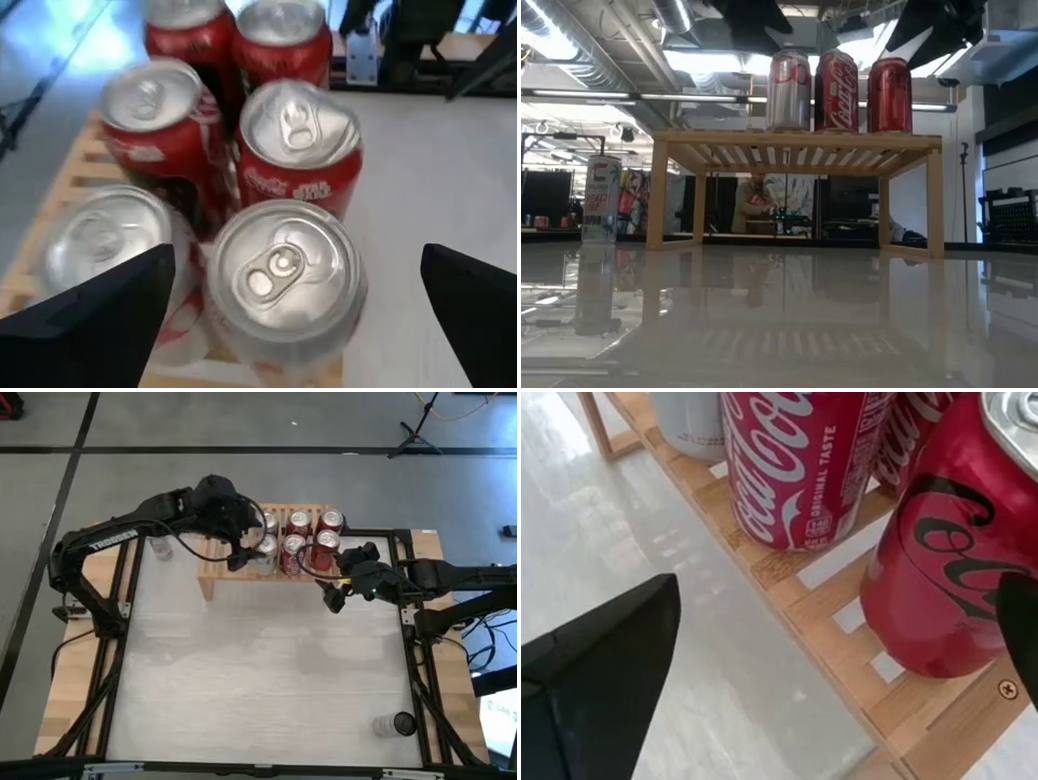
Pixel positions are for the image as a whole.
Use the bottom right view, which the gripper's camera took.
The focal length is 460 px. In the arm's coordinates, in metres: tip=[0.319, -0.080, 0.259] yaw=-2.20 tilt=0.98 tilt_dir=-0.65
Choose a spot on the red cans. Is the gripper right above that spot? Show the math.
Red cans: pixel (811, 413)
Where the gripper would land: (795, 767)
Error right in the image ≈ -0.007 m, ignoring height (the point only appears right of the landing spot because of the viewpoint)
Error up in the image ≈ 0.062 m
Image right, in the arm's axes = (cos(yaw), sin(yaw)) = (cos(-2.20), sin(-2.20)) = (-0.589, -0.808)
Image up, in the arm's axes = (-sin(yaw), cos(yaw)) = (0.808, -0.589)
Move = error right × image right + error up × image up = -0.007 × (-0.589, -0.808) + 0.062 × (0.808, -0.589) = (0.054, -0.031) m
Goal = tip + move = (0.319, -0.080) + (0.054, -0.031) = (0.373, -0.111) m
Length of the move = √(0.054² + (-0.031)²) = 0.062 m
Lined up (within 0.02 m)? 0.062 ≥ 0.02, so no
